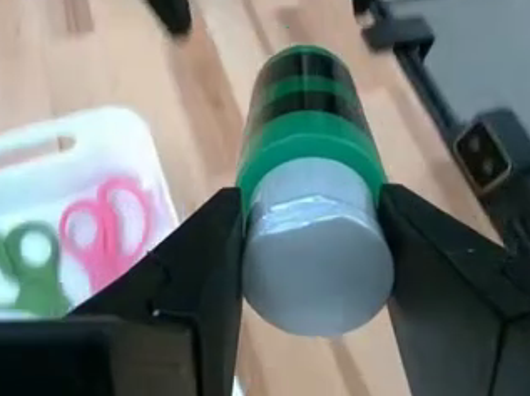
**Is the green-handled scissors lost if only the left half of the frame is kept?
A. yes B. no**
B

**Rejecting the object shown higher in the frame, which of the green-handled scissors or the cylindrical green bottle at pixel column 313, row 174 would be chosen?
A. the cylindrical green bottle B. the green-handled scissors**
B

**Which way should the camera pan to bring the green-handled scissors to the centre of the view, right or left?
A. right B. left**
B

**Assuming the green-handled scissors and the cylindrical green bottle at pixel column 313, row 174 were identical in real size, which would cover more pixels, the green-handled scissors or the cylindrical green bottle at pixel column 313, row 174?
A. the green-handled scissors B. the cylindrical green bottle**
B

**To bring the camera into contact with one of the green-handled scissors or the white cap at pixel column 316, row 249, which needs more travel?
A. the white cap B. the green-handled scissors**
B

